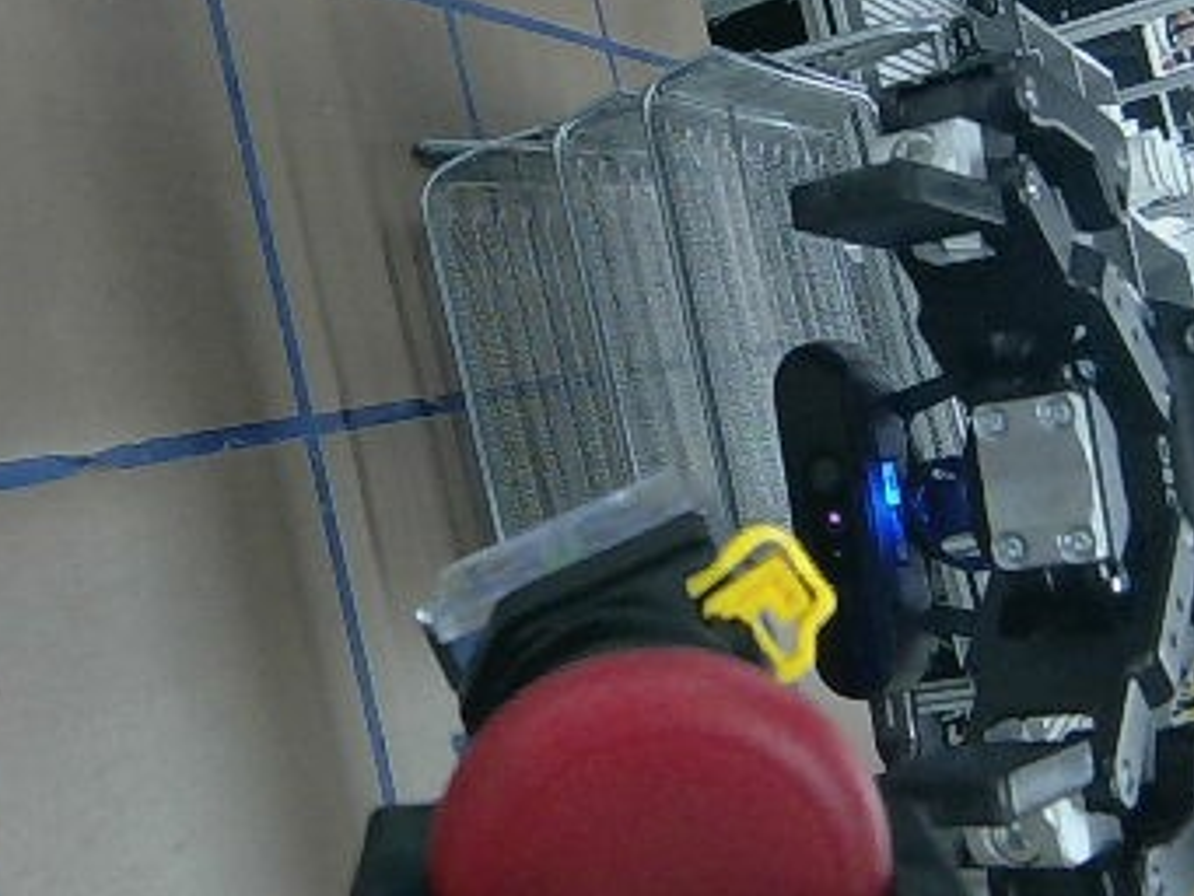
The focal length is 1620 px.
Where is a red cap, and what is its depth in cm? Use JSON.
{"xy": [663, 862], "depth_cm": 12.9}
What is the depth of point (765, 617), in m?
0.173
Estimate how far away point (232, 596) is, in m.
0.676
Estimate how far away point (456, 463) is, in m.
0.858
